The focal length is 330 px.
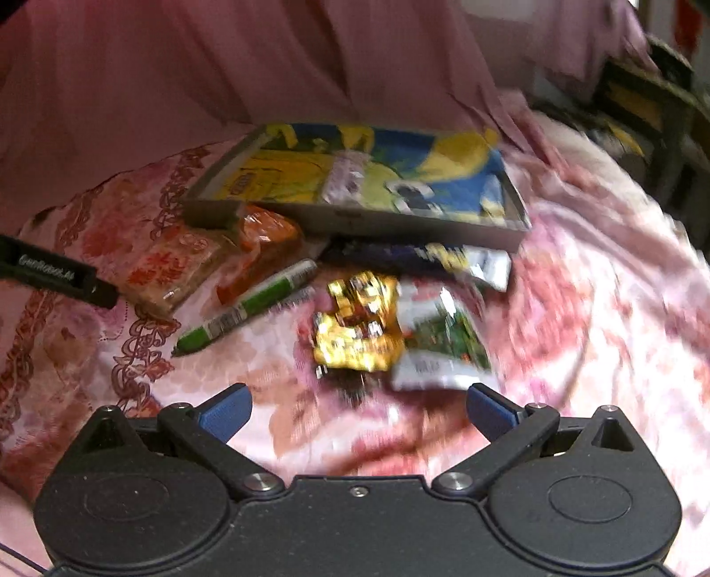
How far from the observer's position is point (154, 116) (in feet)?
1.50

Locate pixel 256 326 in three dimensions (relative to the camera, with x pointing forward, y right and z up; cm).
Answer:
(25.3, -8.0, -1.6)

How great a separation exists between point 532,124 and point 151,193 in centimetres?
65.6

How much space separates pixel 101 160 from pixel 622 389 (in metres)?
0.78

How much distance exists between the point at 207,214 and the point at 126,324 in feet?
0.46

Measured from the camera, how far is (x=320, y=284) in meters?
0.29

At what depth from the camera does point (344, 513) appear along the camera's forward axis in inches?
1.96

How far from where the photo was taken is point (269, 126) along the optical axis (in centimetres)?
45.9

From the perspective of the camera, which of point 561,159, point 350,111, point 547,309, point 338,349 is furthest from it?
point 350,111

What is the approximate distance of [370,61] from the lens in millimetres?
526

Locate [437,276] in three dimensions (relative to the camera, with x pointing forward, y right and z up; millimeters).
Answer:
(263, 64, 24)

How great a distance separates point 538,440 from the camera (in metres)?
0.07

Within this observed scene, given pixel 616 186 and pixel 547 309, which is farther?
pixel 616 186

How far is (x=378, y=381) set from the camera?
0.22 metres

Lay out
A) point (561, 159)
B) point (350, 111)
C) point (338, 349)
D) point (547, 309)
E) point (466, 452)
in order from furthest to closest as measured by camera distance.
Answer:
point (350, 111) > point (561, 159) > point (547, 309) > point (338, 349) > point (466, 452)

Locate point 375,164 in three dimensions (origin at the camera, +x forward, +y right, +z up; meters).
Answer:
(0.424, 0.022, 0.194)

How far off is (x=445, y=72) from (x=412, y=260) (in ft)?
1.73

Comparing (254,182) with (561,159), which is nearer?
(254,182)

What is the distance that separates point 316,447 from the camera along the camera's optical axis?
0.18 m

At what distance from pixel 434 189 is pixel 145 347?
352mm

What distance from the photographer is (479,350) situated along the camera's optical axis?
233mm

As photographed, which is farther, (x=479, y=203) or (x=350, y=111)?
(x=350, y=111)

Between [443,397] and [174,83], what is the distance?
27.22 inches
